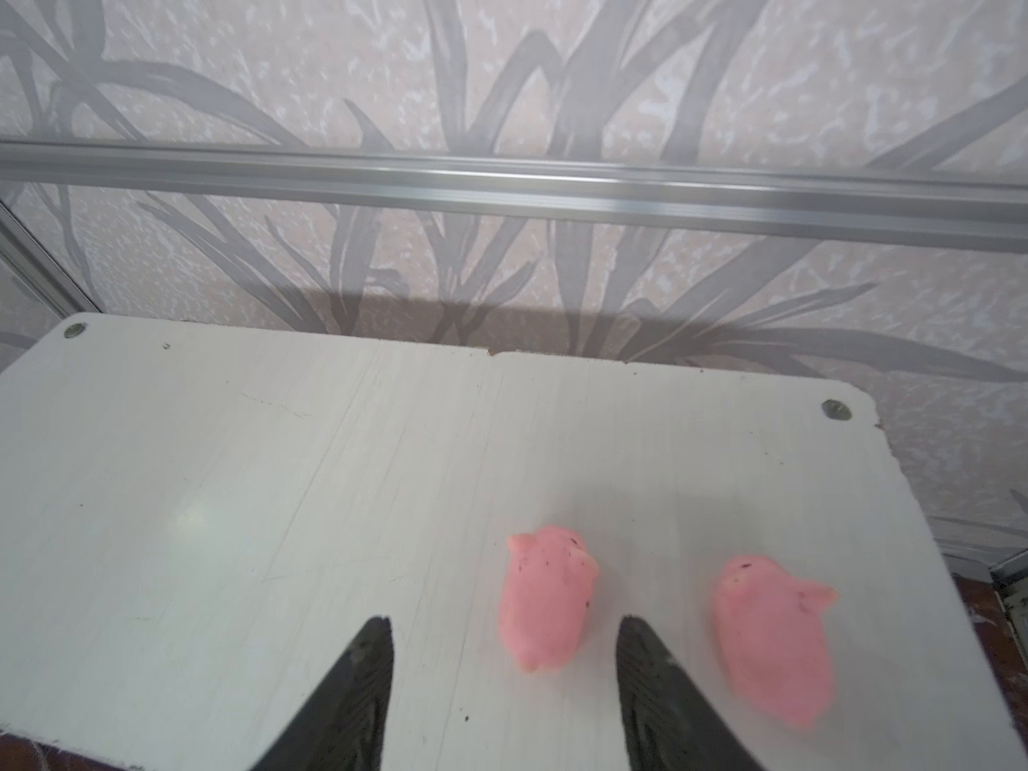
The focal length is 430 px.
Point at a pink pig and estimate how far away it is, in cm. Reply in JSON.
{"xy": [551, 568], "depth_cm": 15.1}
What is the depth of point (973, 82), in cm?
23.8
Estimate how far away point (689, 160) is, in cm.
30.2
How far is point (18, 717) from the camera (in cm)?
15.8
